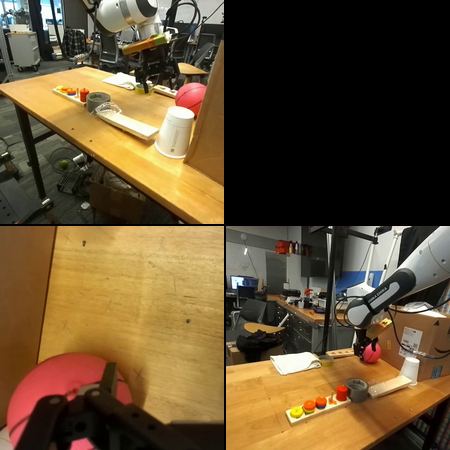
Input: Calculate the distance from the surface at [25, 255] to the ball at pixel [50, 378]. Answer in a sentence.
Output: That's roughly 12.9 centimetres.
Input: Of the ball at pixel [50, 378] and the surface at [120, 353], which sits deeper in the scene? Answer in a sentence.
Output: The surface at [120, 353] is further away.
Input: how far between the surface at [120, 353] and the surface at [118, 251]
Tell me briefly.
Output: Estimated: 11.4 centimetres.
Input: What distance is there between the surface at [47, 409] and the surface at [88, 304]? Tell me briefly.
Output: Just about 18.5 centimetres.
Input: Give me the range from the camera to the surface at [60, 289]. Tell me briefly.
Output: Close to 28.8 centimetres.
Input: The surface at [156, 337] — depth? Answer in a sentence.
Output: That's 24.4 centimetres.
